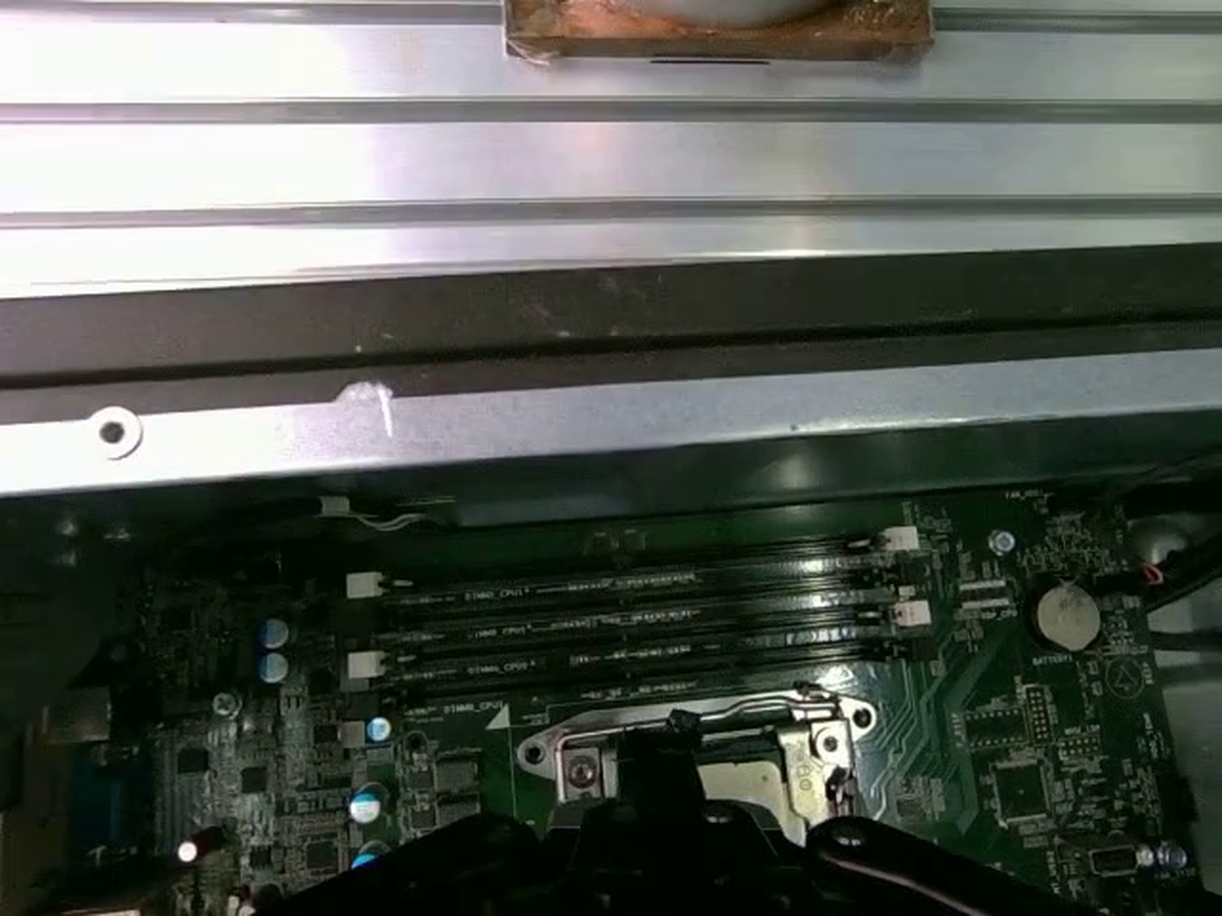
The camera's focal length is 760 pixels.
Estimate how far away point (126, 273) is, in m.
0.241
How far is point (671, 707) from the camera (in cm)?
21.7
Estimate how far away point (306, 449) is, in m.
0.072
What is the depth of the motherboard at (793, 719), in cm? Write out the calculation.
True size ≈ 29.5 cm
Opposite edges: (150, 758), (1162, 697)
Apparent size = √((1162 − 150)² + (758 − 697)²) = 1014 px
Distance = focal length × true size ÷ apparent size = 760 × 29.5 ÷ 1014 = 22.1 cm
